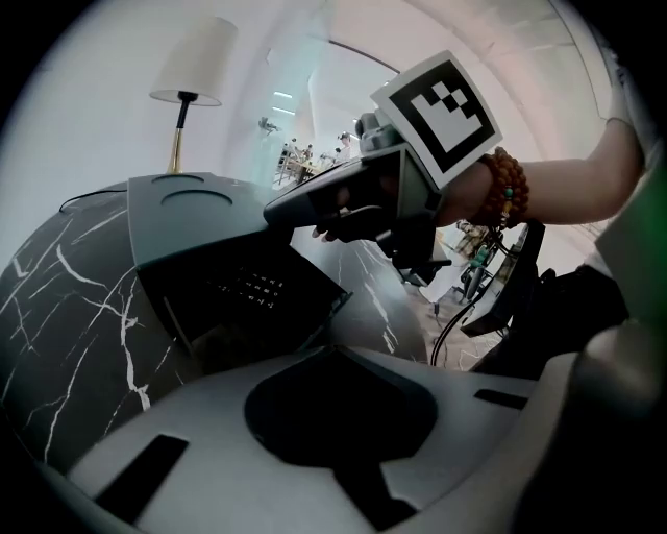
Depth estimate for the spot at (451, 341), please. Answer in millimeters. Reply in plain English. From where the picture was taken, the spot at (451, 341) is about 1494 millimeters away.
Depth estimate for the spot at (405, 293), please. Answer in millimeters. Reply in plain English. From where the picture was taken, the spot at (405, 293) is about 307 millimeters away.
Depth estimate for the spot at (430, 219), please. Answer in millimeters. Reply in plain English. From where the picture was taken, the spot at (430, 219) is about 92 millimeters away.
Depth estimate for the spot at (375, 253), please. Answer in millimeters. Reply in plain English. From where the picture was taken, the spot at (375, 253) is about 409 millimeters away.
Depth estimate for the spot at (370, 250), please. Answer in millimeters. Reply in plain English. From where the picture was taken, the spot at (370, 250) is about 413 millimeters away.
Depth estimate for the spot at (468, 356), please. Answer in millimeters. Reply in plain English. From where the picture was taken, the spot at (468, 356) is about 1386 millimeters away.
